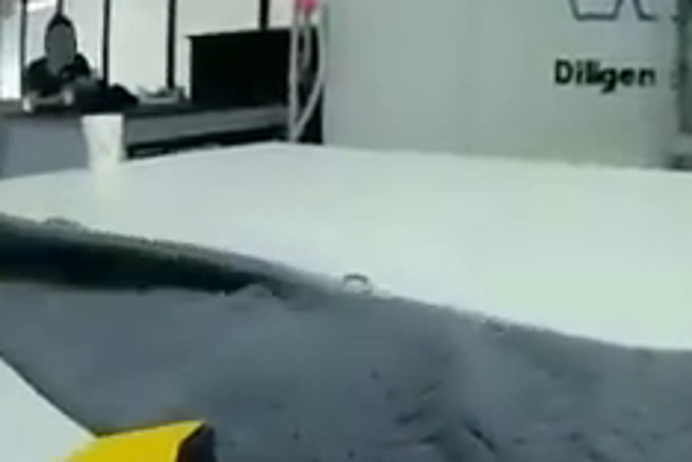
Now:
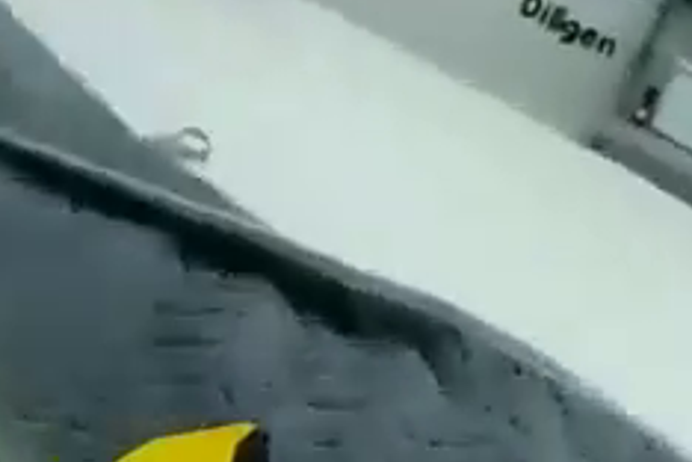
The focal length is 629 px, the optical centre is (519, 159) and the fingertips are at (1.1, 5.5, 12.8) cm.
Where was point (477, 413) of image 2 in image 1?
[676, 384]
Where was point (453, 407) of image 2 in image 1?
[655, 381]
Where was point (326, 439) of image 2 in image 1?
[571, 437]
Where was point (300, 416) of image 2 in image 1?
[540, 429]
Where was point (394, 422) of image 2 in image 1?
[614, 408]
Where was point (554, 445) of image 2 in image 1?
out of view
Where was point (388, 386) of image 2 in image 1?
[598, 389]
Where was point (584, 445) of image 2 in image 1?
out of view
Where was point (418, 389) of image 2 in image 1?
[621, 383]
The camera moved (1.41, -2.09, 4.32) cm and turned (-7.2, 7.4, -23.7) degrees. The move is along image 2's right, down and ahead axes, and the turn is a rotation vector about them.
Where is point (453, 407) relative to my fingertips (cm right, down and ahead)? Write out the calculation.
In image 1: (655, 381)
Lens distortion: large, but it has little effect on this depth
Corrected for the turn = (655, 381) rotated by (7.2, -7.4, 23.7) degrees = (491, 313)
Disparity in y = 313 - 407 = -94 px
Pixels from centre = 313 - 159 = 154 px
Depth = (focal length * move down - pixels from centre * move ahead) / disparity = (629 * (-2.09) - 154 * 4.32) / (-94) = (-1314.61 - 665.28) / (-94) = -1979.89 / (-94) = 21.1 cm
Right of the camera ≈ -2.3 cm
Down from the camera ≈ 8.8 cm
Offset = (right, down, depth) - fingertips = (-2.3, 8.8, 21.1) - (1.1, 5.5, 12.8) = (-3.4, 3.3, 8.3) cm
Between the fingers? no
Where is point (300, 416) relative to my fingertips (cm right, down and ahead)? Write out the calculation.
In image 1: (540, 429)
Lens distortion: too large to triangulate
Estimated depth ≈ 17.8 cm
Right of the camera ≈ -6.9 cm
Down from the camera ≈ 8.1 cm
Offset = (right, down, depth) - fingertips = (-6.9, 8.1, 17.8) - (1.1, 5.5, 12.8) = (-8.0, 2.6, 5.0) cm
Between the fingers? no
